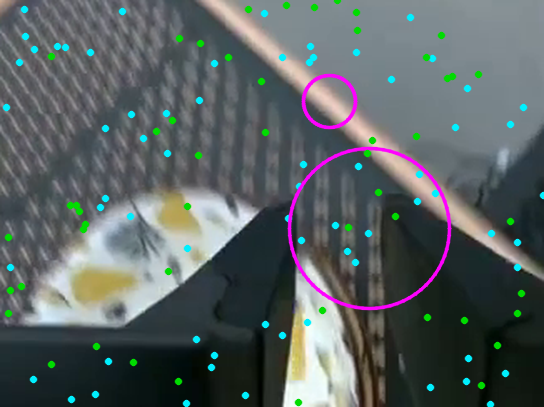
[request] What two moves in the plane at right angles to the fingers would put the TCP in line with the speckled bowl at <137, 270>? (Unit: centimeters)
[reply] 7.4 centimeters to the left / 8.9 centimeters down
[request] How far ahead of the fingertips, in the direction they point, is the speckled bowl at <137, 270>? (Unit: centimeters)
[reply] approximately 10.4 centimeters
